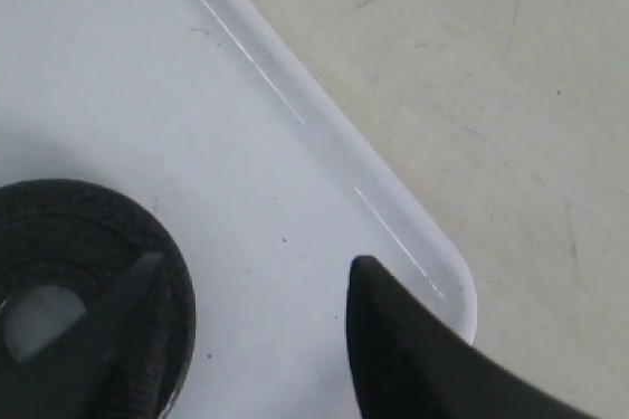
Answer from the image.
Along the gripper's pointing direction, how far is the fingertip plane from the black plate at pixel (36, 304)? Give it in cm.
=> 5.1 cm.
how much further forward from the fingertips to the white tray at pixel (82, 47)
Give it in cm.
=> 11.2 cm.
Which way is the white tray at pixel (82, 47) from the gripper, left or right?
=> Left.
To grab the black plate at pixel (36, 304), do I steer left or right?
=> Left.
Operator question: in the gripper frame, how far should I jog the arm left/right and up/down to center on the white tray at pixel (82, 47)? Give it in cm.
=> 7.0 cm left, then 3.3 cm up.
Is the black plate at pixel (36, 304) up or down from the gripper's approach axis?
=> Down.
